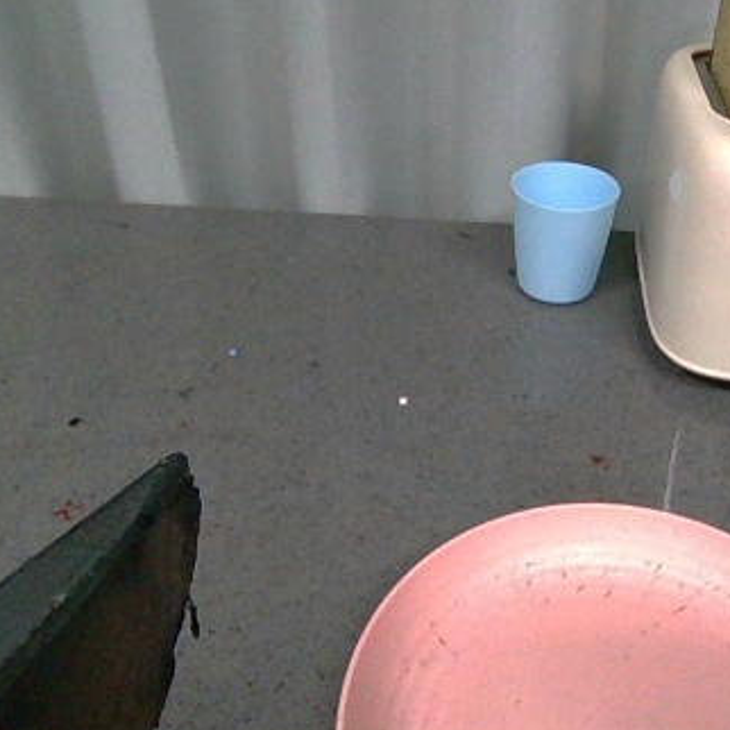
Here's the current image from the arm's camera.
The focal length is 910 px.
need to line up on the pink round matte plate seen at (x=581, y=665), how much each way
Right: 34 mm, down: 277 mm.

How far away along the pointing direction is the pink round matte plate from the gripper fingertips?
Around 192 mm.

